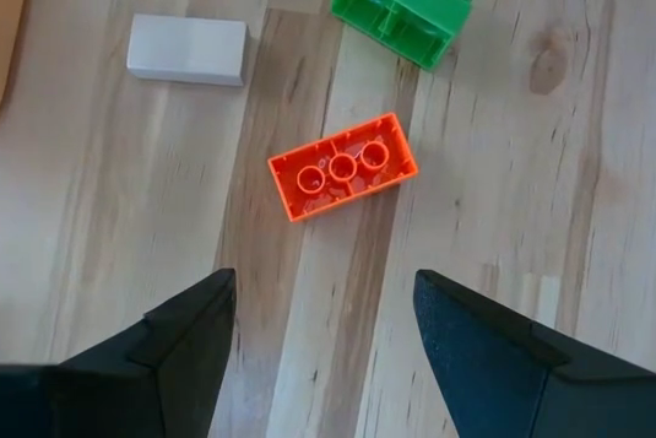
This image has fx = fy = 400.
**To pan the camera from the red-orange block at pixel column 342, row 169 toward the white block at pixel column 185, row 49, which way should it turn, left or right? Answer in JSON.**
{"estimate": "left"}

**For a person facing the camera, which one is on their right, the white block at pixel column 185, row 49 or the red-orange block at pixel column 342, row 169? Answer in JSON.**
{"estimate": "the white block"}

